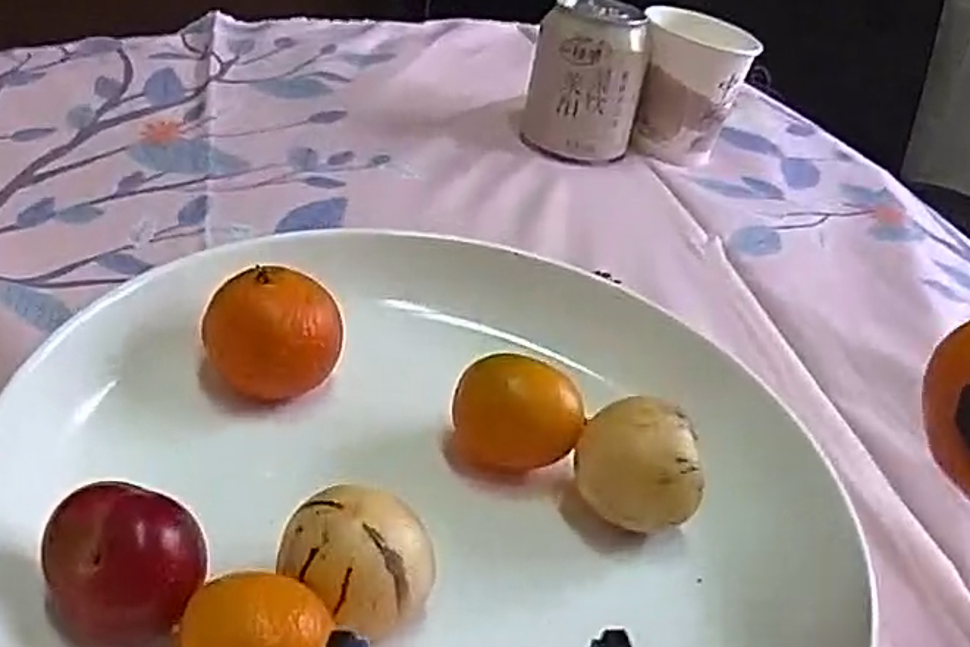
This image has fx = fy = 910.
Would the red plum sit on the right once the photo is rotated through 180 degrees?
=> yes
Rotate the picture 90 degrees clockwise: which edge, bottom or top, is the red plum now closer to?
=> top
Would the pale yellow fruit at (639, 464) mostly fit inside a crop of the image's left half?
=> no
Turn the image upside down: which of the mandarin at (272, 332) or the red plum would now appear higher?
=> the red plum
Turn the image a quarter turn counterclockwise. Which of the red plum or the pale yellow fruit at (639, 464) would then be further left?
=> the pale yellow fruit
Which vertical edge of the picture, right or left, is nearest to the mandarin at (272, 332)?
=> left
